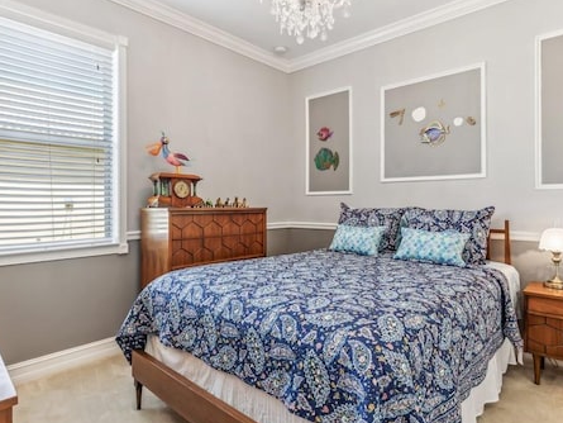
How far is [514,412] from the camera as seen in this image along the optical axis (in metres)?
2.10

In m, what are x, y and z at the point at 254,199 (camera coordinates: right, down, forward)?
(-0.29, -0.14, 4.15)

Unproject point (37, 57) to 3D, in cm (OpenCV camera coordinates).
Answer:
(-172, -108, 265)

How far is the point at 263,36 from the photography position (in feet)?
12.3

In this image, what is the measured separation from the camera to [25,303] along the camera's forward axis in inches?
103

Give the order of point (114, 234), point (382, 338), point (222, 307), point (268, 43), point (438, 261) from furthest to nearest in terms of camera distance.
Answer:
point (268, 43), point (114, 234), point (438, 261), point (222, 307), point (382, 338)

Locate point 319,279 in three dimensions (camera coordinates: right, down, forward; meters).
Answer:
(0.21, 0.38, 2.07)

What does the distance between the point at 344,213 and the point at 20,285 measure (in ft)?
8.47

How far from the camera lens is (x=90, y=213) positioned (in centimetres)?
294

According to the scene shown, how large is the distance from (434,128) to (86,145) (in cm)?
293

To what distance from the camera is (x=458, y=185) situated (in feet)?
10.4

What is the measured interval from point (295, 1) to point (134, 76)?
1.65 meters

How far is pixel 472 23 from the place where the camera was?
307 centimetres

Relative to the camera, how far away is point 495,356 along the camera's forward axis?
217 centimetres

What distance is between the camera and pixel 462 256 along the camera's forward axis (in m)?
2.64

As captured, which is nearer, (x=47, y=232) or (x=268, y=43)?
(x=47, y=232)

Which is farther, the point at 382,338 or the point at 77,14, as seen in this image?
the point at 77,14

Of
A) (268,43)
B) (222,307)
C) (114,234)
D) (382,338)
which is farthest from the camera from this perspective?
(268,43)

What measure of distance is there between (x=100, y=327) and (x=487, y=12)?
405 centimetres

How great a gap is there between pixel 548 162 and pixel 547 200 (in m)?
0.29

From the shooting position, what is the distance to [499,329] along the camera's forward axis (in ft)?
7.20

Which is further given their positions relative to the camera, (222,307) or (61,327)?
(61,327)

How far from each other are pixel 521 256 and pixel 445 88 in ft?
5.10
